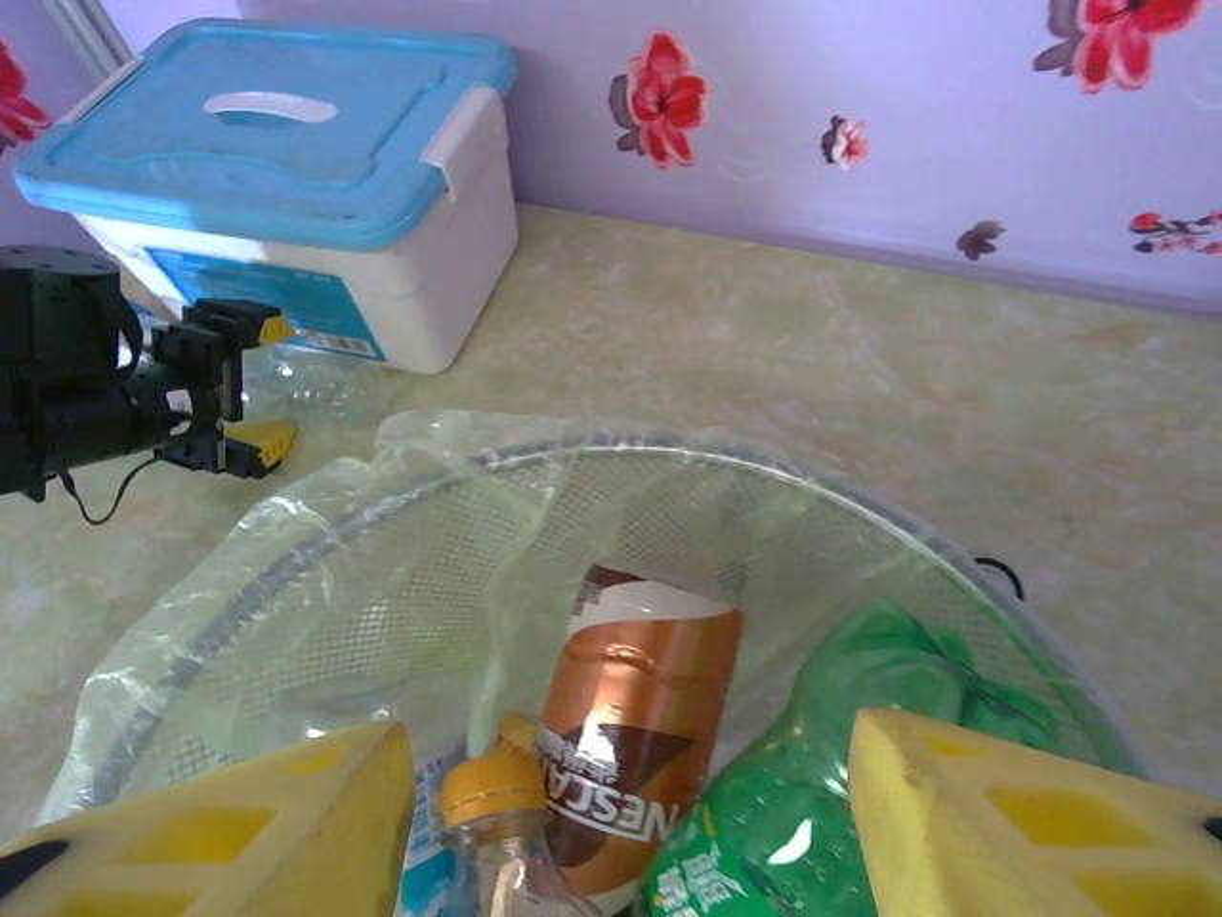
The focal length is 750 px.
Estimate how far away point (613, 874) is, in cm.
21.8
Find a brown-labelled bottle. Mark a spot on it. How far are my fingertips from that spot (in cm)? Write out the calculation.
Where the fingertips would meet: pixel (630, 751), depth ≈ 9.3 cm
Brown-labelled bottle: pixel (640, 698), depth ≈ 22.6 cm
Forward = object depth - fingertip depth = 22.6 - 9.3 = 13.3 cm
Right of the fingertips ≈ 0.6 cm
Down from the fingertips ≈ 3.6 cm
Straight-line distance = √(forward² + right² + down²) = √(13.3² + 0.6² + 3.6²) = 13.8 cm
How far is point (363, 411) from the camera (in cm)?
61.5
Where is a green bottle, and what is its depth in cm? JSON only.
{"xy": [808, 784], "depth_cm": 17.8}
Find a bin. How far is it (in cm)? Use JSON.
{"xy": [344, 554], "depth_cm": 21.9}
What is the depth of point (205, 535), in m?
0.561
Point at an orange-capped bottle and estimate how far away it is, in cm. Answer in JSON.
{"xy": [493, 789], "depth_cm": 21.2}
